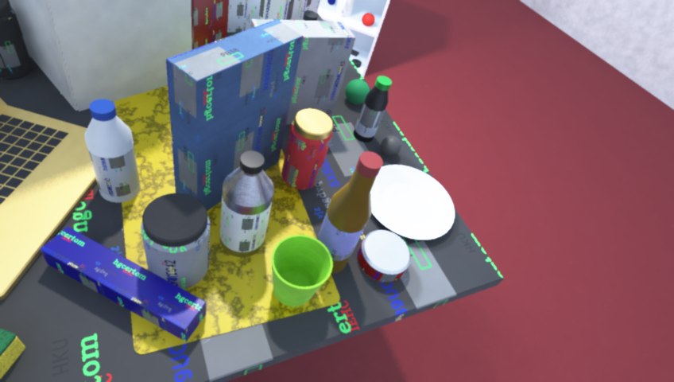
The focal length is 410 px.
straight-line distance the box at column 125, row 282 to the cup at column 299, row 268: 0.240m
closest to lens, the plate at column 411, row 203 or the cup at column 299, row 268: The cup
the ball at column 357, row 91 depth value: 0.934m
depth reading for the box at column 125, row 282: 0.533m
the surface at column 339, row 12 depth: 2.089m
